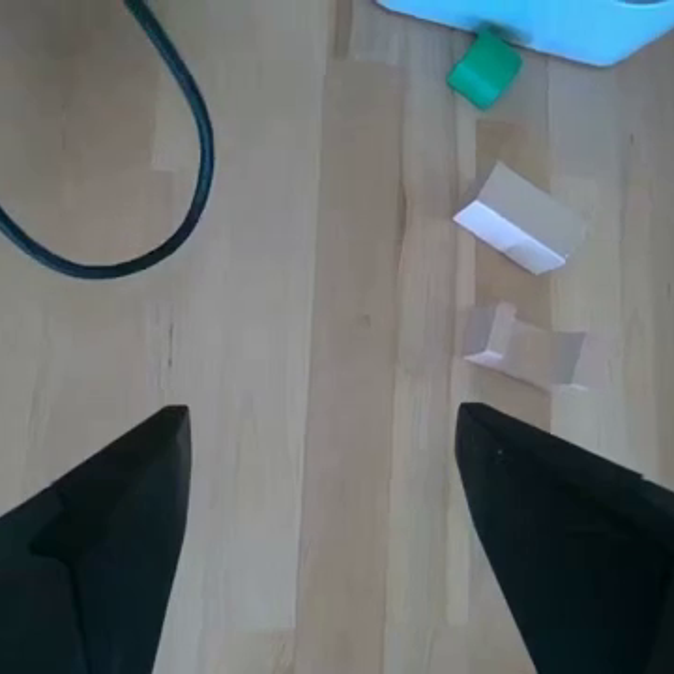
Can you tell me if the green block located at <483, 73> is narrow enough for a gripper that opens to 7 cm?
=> Yes.
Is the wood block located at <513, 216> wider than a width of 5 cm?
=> No.
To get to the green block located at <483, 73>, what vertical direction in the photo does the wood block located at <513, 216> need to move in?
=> up
